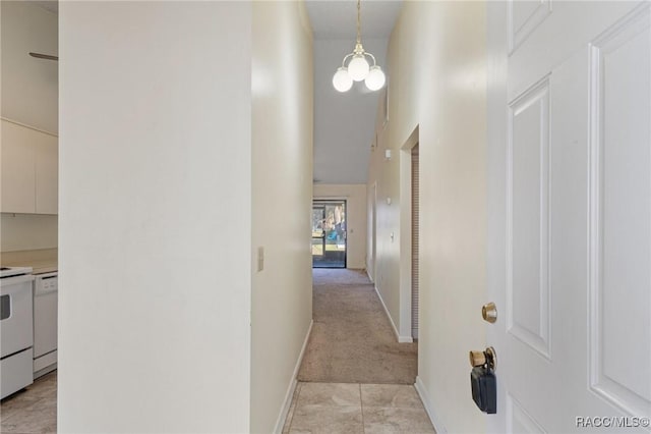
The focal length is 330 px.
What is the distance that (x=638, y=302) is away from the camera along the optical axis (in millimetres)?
492

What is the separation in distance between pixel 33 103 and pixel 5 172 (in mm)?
853

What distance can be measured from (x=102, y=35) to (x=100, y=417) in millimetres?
1644

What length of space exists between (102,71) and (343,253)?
853 centimetres

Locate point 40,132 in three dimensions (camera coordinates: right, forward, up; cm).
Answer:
(-273, 319, 80)

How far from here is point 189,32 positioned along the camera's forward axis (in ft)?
4.58

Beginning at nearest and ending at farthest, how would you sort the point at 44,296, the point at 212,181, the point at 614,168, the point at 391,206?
the point at 614,168 → the point at 212,181 → the point at 44,296 → the point at 391,206

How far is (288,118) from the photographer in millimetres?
2348

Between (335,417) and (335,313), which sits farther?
(335,313)

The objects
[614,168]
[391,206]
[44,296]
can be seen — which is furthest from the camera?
[391,206]

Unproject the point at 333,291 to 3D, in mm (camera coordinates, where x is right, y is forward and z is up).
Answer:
(144, 6277, -1408)

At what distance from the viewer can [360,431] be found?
2.06 m

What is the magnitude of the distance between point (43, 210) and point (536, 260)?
402 centimetres

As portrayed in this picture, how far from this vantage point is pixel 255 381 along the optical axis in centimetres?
147

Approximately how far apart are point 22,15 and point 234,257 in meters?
3.63

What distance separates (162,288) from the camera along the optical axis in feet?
4.63

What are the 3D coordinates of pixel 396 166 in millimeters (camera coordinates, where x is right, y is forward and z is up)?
(820, 3863, 584)

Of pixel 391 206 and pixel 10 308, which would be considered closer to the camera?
pixel 10 308

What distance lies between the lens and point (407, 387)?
2.62 m

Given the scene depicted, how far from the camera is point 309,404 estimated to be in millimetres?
2357

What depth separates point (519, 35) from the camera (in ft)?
2.66

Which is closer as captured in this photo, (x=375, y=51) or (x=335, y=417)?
(x=335, y=417)

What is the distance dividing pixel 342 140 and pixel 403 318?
452cm
